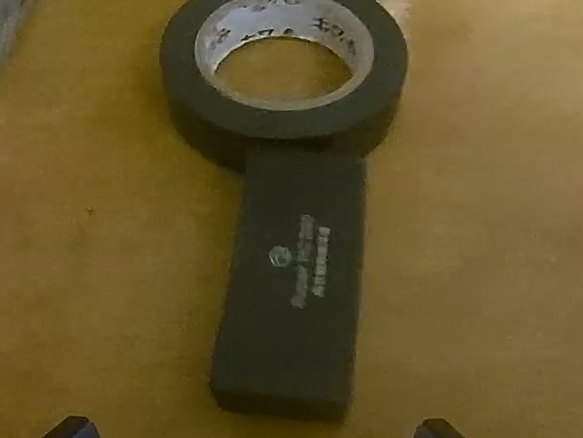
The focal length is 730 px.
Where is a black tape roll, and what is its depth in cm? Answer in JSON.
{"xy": [227, 16], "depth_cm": 21.3}
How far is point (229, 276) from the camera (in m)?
0.17
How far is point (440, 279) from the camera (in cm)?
18.6
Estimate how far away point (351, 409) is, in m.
0.17
